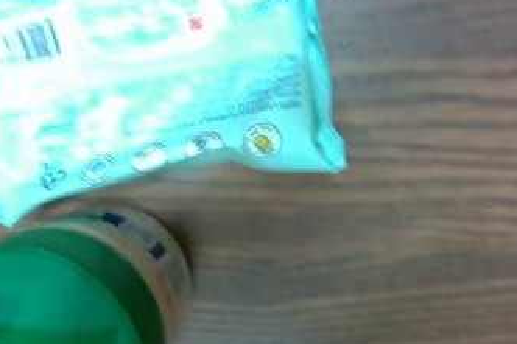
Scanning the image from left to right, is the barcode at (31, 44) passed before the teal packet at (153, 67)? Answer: yes
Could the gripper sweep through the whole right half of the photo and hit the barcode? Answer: no
